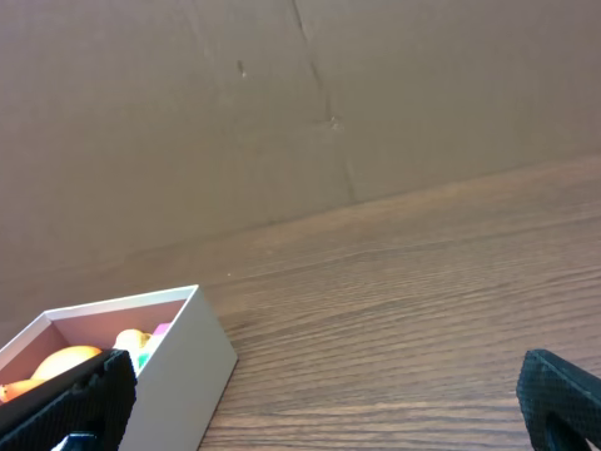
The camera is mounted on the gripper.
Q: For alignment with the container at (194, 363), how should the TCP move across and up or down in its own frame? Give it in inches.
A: You'd move 4.1 inches left and 6.7 inches down.
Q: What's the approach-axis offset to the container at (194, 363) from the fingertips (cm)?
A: 18.1 centimetres more.
